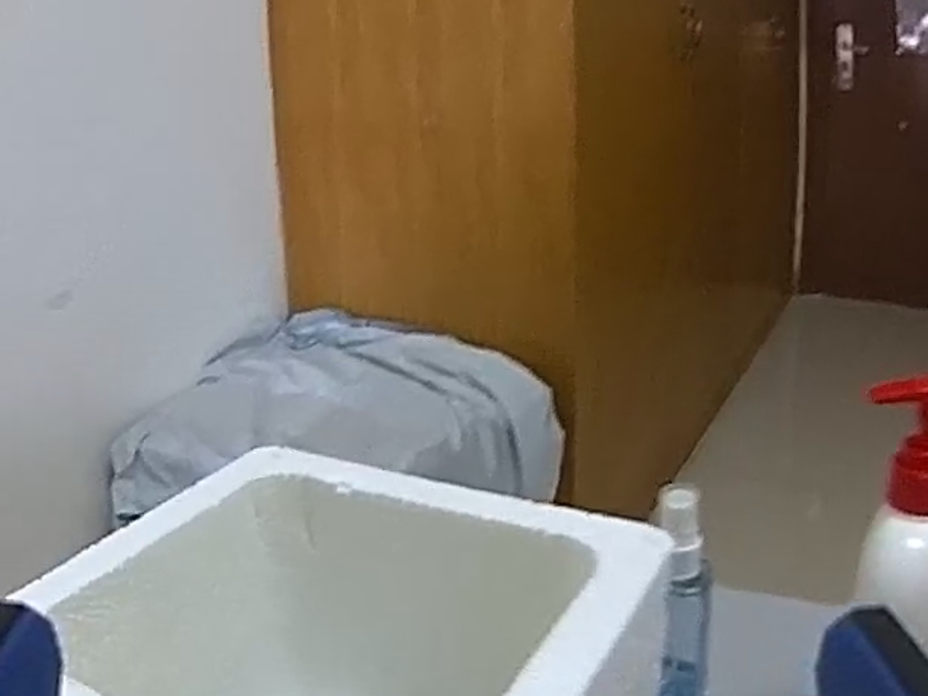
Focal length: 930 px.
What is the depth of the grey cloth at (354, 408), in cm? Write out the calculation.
Physical size ≈ 66.6 cm
Opposite edges: (139, 420), (551, 398)
Size in pixels = sqrt((551 - 139)^2 + (420 - 398)^2) = 413 px
Depth = focal length * physical size / size in pixels = 930 * 66.6 / 413 = 150.0 cm
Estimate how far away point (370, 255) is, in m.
1.667
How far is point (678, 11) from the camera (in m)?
1.844
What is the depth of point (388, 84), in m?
1.540
